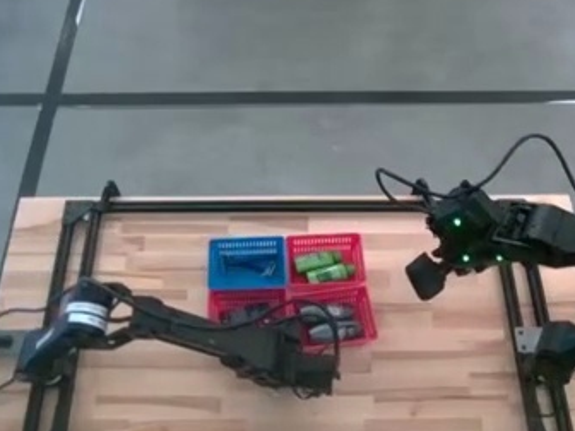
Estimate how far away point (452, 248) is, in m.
0.843
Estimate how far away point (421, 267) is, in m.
0.828
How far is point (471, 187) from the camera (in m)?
0.752
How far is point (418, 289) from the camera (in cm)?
84.5
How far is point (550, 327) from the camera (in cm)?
92.6
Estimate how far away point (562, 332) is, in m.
0.892
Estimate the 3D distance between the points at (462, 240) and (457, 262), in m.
0.042
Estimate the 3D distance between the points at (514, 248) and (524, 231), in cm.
2.5
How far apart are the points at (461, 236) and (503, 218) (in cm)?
9.0
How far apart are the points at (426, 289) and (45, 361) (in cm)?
62.1
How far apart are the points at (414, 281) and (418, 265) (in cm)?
2.7
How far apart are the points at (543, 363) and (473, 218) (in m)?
0.338
